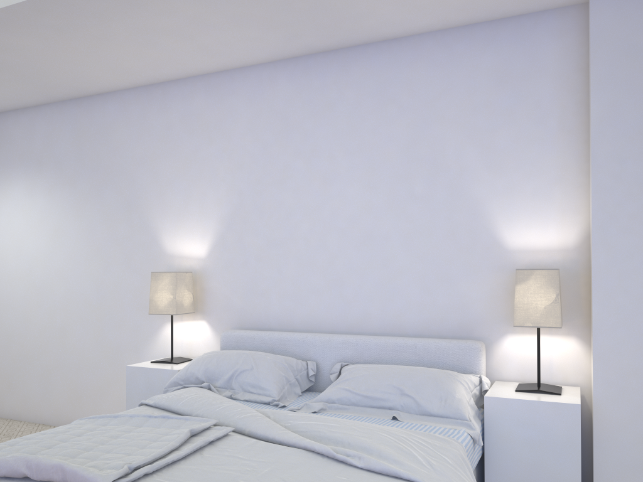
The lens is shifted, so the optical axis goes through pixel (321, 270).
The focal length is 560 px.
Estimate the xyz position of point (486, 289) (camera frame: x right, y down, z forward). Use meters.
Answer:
(0.88, 0.10, 2.94)

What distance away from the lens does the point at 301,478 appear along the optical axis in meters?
1.74

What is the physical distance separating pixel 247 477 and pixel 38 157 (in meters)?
3.65

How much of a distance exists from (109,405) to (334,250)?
2.10 m

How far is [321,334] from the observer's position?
126 inches

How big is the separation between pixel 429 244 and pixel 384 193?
39cm

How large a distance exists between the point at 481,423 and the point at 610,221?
1069 mm

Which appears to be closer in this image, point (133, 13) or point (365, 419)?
point (365, 419)

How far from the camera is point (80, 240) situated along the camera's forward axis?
4.18 metres

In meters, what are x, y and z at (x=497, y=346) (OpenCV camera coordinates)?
(0.92, 0.40, 2.92)

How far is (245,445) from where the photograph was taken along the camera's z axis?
2.03 m

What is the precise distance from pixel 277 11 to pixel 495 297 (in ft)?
6.08

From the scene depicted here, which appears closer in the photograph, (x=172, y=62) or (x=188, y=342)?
(x=172, y=62)

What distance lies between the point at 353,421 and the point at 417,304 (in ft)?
3.32

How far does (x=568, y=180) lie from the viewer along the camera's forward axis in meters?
2.78

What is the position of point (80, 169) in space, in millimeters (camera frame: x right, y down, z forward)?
(-1817, -761, 4185)

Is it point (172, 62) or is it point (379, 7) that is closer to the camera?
point (379, 7)

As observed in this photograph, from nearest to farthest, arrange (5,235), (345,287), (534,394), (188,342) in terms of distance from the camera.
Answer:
1. (534,394)
2. (345,287)
3. (188,342)
4. (5,235)

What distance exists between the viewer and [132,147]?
397cm

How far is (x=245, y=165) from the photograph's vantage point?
357 centimetres

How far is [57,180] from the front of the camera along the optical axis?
428 cm

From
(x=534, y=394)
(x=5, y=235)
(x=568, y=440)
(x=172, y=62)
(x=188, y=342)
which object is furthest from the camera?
(x=5, y=235)

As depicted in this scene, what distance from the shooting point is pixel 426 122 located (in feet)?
10.1
